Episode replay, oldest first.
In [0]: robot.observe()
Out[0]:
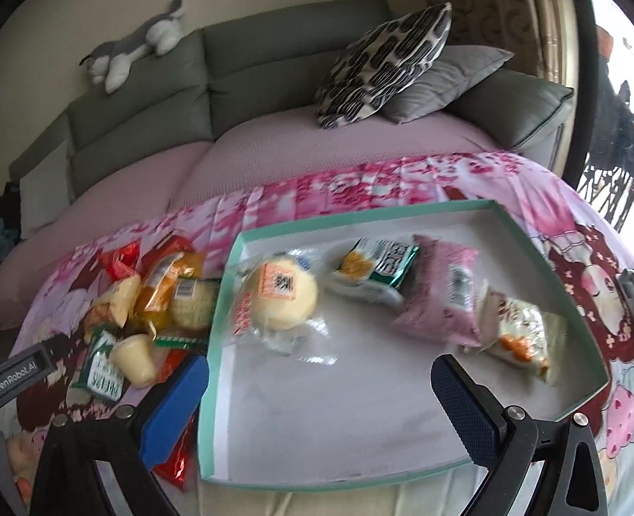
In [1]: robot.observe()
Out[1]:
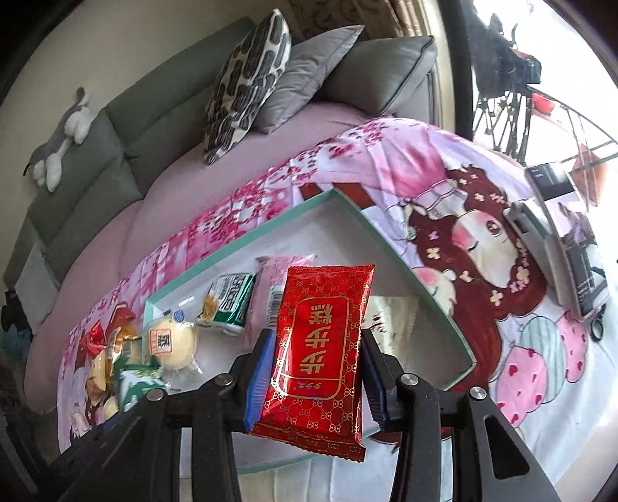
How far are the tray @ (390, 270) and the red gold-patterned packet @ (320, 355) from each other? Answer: 0.118 m
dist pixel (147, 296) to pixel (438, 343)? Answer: 0.395 m
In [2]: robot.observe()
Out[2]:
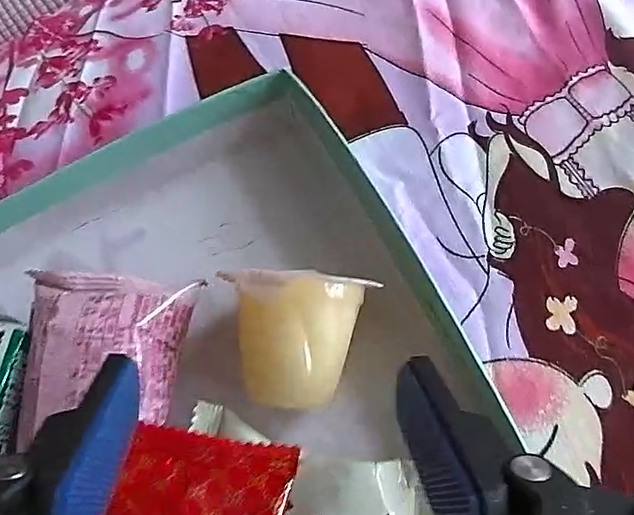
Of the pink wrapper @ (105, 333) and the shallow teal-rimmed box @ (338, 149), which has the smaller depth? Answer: the pink wrapper
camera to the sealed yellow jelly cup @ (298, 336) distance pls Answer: 0.139 m
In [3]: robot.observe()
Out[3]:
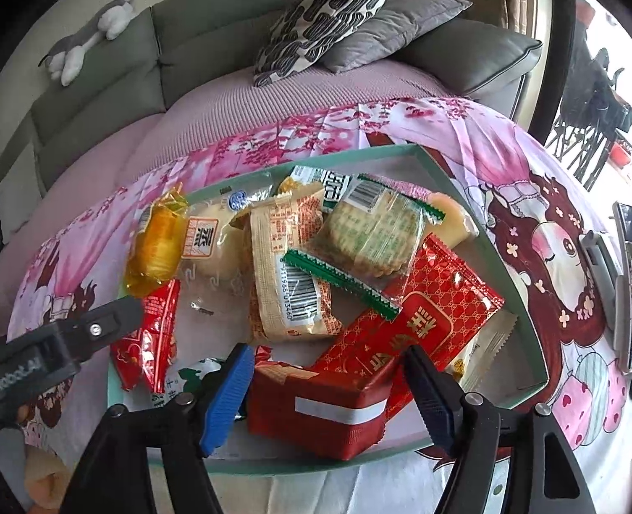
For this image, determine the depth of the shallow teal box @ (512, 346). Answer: 0.119 m
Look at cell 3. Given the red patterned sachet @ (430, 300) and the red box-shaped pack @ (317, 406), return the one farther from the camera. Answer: the red patterned sachet
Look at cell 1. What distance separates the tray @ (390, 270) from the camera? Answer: 0.201 m
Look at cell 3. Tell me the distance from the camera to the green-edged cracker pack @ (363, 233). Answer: 0.130 m
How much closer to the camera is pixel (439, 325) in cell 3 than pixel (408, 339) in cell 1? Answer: 0.042 m
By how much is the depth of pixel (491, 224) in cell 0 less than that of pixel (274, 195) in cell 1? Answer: 0.091 m
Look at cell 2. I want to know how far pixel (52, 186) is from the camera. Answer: 0.183 m
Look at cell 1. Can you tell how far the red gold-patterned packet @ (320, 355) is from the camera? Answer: 0.111 m
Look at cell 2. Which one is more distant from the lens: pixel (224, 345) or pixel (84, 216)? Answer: pixel (84, 216)
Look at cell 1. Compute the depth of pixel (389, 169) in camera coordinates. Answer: 0.295 m
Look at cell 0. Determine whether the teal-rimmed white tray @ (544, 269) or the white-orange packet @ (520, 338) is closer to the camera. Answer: the white-orange packet
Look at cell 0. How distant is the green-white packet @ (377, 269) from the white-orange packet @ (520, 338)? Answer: 0.123 m
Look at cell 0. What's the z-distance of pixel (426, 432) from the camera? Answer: 0.133 m
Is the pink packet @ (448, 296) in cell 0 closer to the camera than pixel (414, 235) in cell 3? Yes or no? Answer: no
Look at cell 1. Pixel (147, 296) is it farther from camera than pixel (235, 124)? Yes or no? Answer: no
